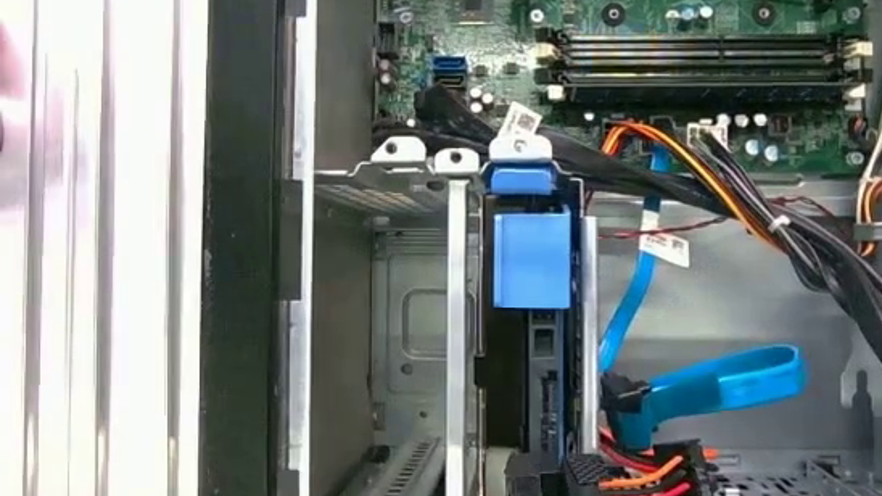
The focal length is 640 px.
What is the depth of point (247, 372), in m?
0.16
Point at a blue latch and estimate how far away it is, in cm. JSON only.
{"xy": [760, 376], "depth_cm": 18.5}
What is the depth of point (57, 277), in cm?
34.7
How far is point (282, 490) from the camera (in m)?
0.17
